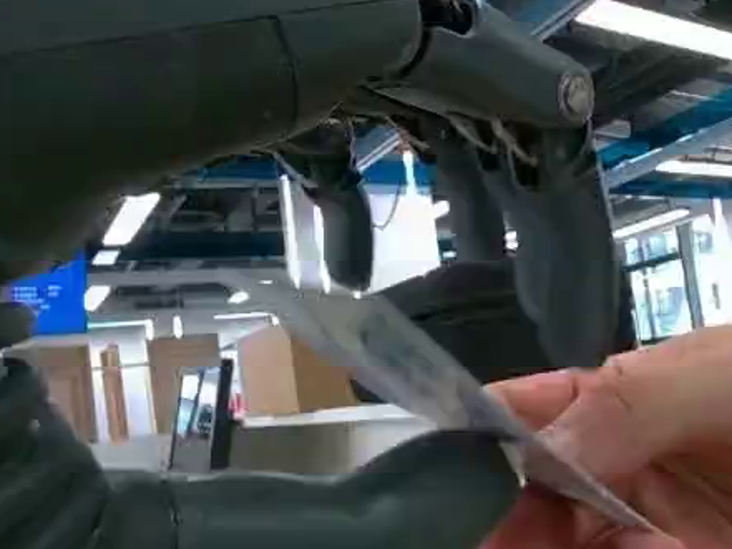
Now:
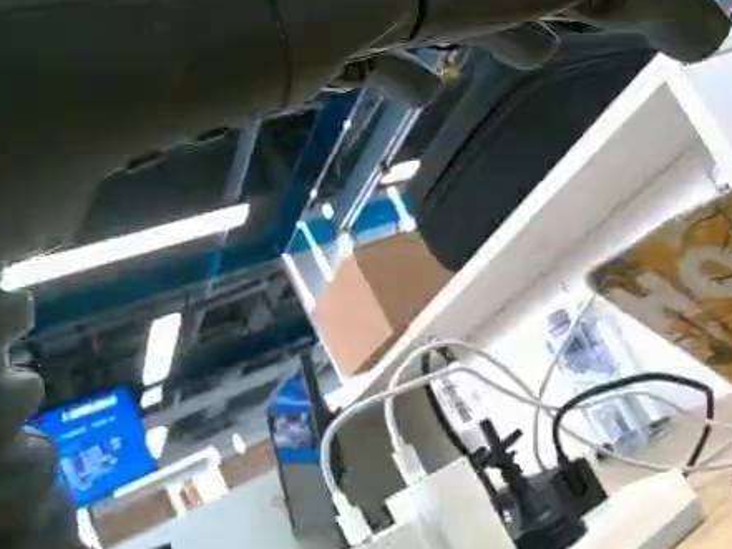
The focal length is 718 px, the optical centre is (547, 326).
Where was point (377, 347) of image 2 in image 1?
[281, 411]
